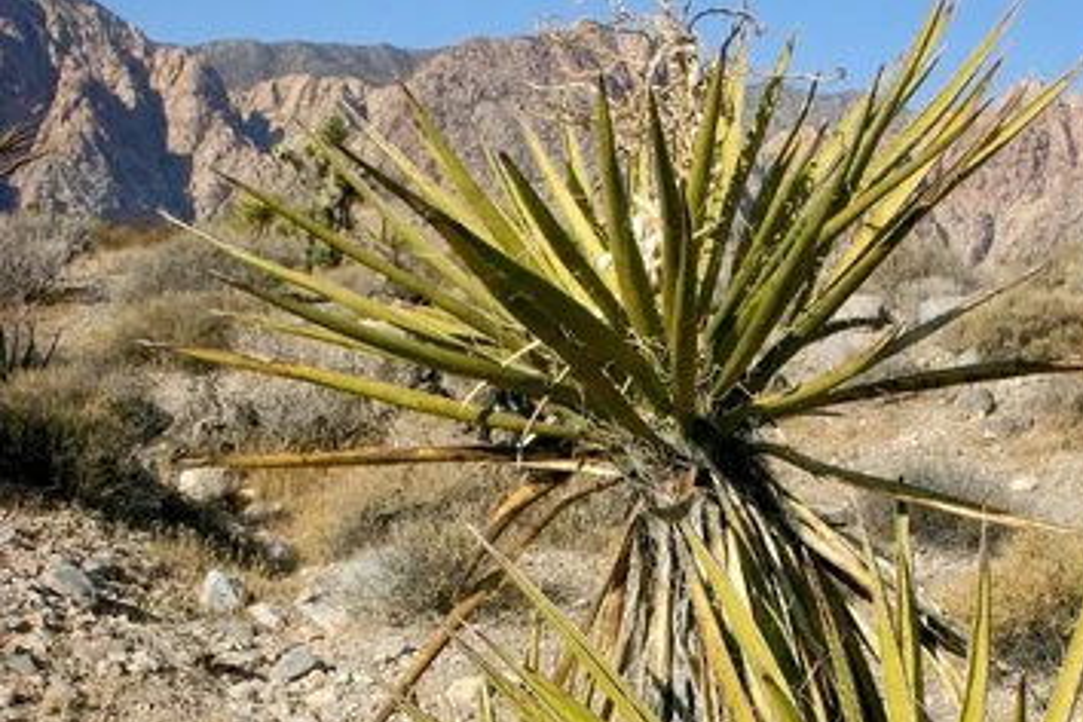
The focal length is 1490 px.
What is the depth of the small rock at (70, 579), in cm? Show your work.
Endpoints: (44, 569), (99, 599)
Real size ≈ 31.1 cm
Apparent size = √((99 − 44)² + (599 − 569)²) = 63 px
Distance = focal length × real size ÷ apparent size = 1490 × 31.1 ÷ 63 = 735.5 cm
